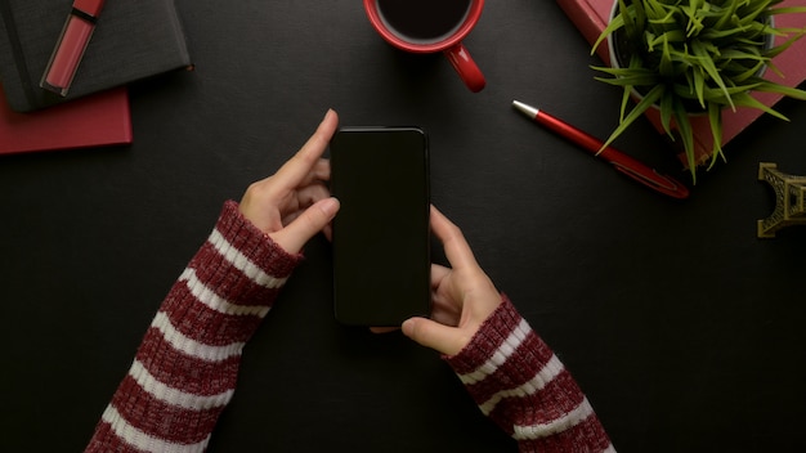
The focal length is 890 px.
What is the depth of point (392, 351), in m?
0.710
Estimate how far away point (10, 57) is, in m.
0.661
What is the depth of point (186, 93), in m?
0.695
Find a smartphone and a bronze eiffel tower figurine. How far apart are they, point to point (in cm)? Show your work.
Smartphone: at (381, 225), depth ≈ 67.8 cm
Bronze eiffel tower figurine: at (783, 200), depth ≈ 66.9 cm
Gap in the image plane ≈ 30.2 cm
Depth gap = 67.8 - 66.9 = 0.9 cm
Distance = sqrt(gap in the image plane^2 + depth gap^2) = sqrt(30.2^2 + 0.9^2) = 30.2 cm
